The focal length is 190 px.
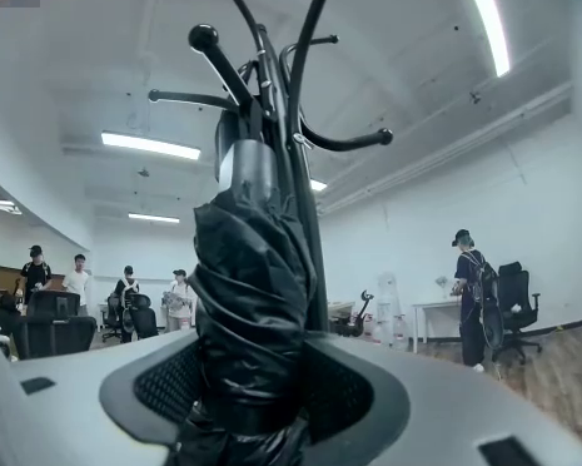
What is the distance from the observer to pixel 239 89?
0.136 m

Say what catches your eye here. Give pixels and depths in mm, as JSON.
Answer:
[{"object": "folded black umbrella", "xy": [247, 259], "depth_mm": 82}, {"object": "black metal coat rack", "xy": [284, 95], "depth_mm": 206}]

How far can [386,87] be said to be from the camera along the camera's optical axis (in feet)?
8.088

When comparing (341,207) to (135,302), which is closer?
(135,302)

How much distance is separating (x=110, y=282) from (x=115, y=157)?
3223 millimetres

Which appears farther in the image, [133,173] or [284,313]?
[133,173]

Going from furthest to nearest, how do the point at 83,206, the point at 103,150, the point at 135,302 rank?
1. the point at 83,206
2. the point at 103,150
3. the point at 135,302

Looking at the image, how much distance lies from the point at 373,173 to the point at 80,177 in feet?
20.297

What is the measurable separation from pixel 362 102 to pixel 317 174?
1757mm

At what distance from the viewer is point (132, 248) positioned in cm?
396.1

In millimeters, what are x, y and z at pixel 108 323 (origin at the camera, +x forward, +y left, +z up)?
(2525, 3693, -1925)

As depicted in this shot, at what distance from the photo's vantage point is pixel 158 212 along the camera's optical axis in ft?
14.236

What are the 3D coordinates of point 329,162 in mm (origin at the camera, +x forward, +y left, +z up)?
(3849, -828, 1454)

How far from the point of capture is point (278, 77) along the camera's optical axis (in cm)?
21.9

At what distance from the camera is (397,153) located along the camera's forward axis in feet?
10.634

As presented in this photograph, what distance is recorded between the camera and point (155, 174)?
3.256 m

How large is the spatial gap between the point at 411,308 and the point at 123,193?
6520mm

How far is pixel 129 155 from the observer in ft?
8.466
